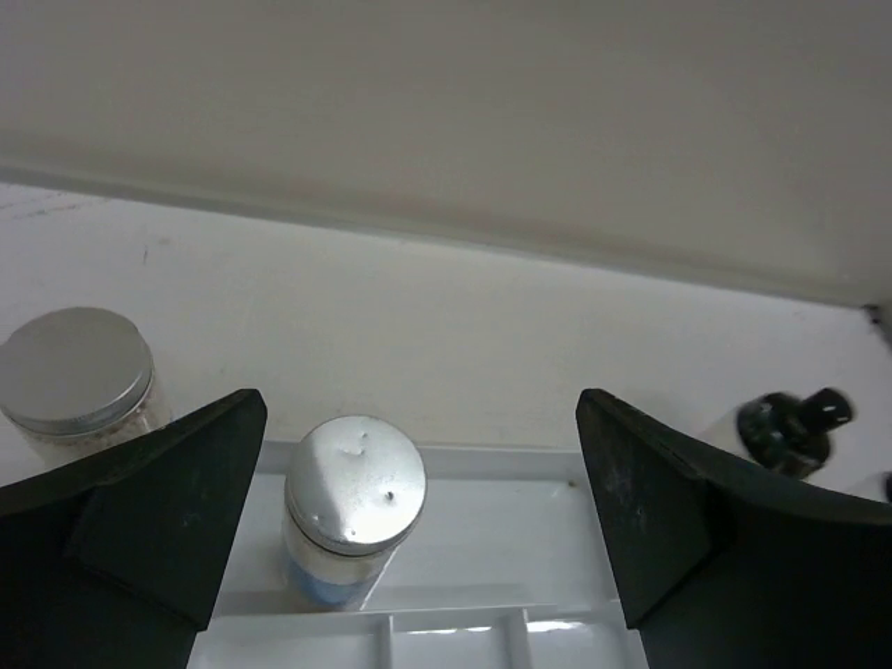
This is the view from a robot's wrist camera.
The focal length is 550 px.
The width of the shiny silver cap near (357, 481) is 5.6 cm.
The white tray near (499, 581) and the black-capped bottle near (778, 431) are 20.8 cm apart.
